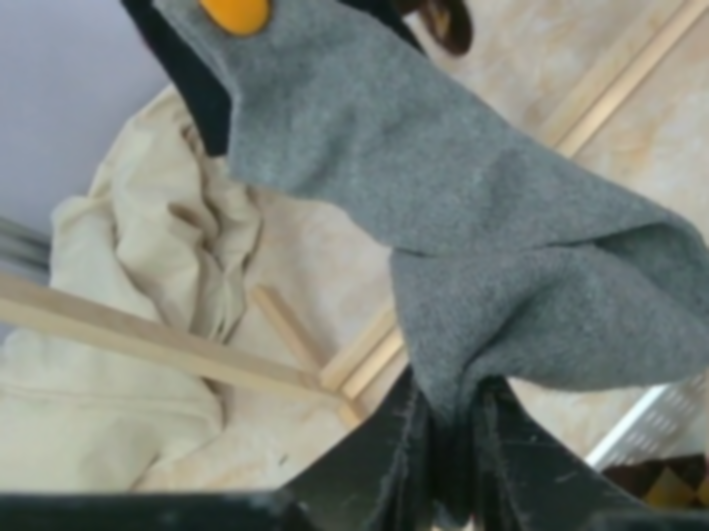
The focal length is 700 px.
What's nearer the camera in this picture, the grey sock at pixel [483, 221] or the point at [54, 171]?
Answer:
the grey sock at pixel [483, 221]
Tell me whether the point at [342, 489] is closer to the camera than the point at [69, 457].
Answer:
yes
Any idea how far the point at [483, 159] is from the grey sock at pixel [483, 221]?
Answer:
roughly 16 mm
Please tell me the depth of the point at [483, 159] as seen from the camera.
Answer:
roughly 156 mm
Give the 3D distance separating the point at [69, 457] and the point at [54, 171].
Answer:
roughly 318 mm
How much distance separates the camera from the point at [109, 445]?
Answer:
roughly 589 mm
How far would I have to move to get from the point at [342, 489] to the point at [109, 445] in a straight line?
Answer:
roughly 555 mm
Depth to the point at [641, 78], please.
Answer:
roughly 490 mm
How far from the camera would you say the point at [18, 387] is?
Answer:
roughly 577 mm
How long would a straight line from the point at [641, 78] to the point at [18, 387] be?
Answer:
roughly 526 mm
